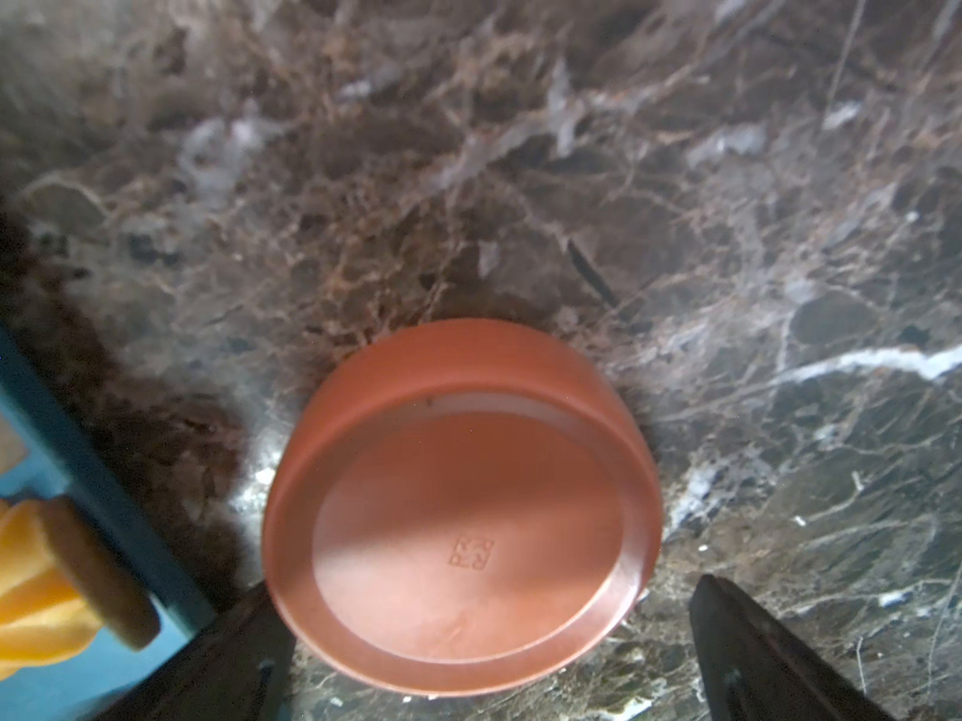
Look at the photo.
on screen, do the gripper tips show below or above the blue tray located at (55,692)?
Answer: above
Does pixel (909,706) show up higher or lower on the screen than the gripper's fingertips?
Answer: lower
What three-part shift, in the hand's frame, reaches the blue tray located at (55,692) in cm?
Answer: 11.0 centimetres to the left, 2.4 centimetres down, 0.7 centimetres back
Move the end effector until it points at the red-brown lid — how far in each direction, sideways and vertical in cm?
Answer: 0.6 centimetres to the left, 2.9 centimetres up
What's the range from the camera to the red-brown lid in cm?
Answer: 7.6 centimetres
